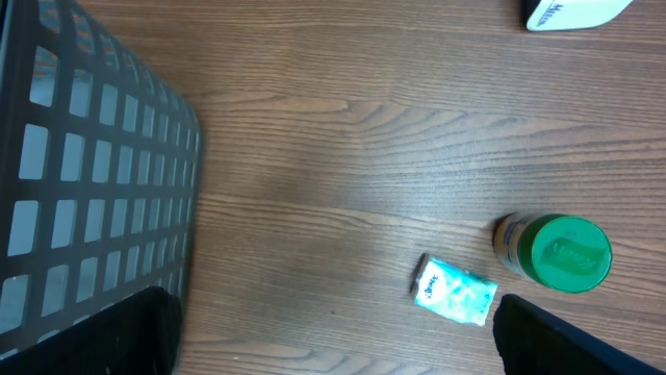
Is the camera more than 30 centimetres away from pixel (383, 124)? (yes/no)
yes

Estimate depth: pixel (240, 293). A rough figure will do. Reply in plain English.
Depth: 39 centimetres.

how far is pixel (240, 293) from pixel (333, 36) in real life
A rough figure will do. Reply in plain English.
About 31 centimetres apart.

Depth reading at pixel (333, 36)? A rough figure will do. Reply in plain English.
It's 39 centimetres away.

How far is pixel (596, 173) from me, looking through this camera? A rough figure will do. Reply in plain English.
36 centimetres or so.

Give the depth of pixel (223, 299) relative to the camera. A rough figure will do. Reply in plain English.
Approximately 39 centimetres.

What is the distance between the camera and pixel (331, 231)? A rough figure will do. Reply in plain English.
38 centimetres, roughly.

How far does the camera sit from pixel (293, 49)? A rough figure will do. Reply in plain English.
I'd estimate 39 centimetres.

